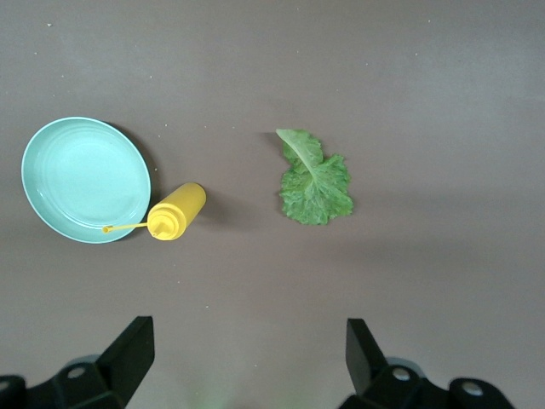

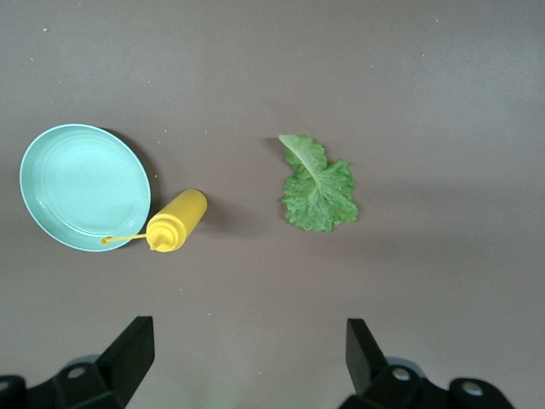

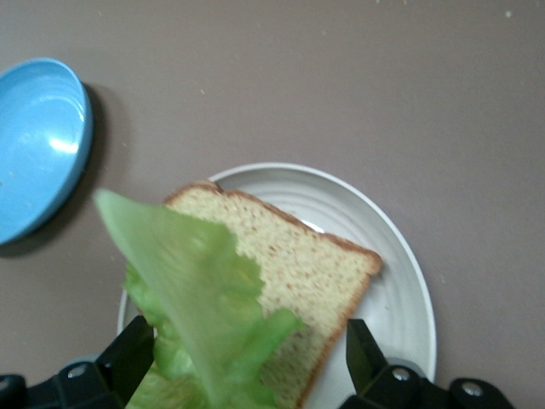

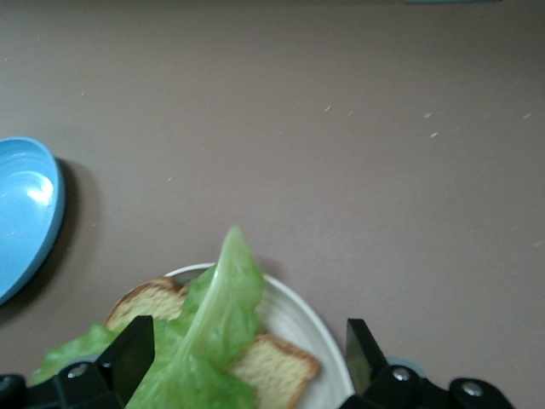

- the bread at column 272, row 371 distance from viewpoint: 0.20m
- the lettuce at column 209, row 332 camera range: 0.19m
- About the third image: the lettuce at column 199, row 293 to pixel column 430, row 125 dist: 0.18m
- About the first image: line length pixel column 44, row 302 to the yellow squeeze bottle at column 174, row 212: 0.39m
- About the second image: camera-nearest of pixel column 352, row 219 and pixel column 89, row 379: pixel column 89, row 379
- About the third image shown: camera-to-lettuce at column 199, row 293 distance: 0.13m
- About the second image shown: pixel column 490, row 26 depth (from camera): 0.45m
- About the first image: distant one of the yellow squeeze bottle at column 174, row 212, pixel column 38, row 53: pixel column 38, row 53
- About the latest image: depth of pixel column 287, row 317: 0.22m
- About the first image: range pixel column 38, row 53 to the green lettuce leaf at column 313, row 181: 0.45m
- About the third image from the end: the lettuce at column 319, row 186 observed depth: 0.50m
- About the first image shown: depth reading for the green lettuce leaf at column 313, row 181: 0.51m
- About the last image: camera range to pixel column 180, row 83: 0.36m
